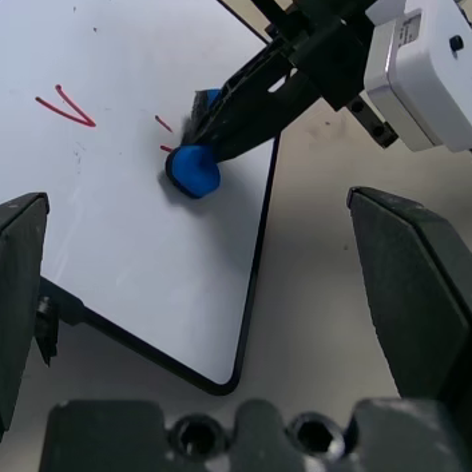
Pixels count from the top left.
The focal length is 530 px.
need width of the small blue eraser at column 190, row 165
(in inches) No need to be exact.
approx. 1 in
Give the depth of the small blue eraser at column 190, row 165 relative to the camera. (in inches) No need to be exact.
approx. 12 in
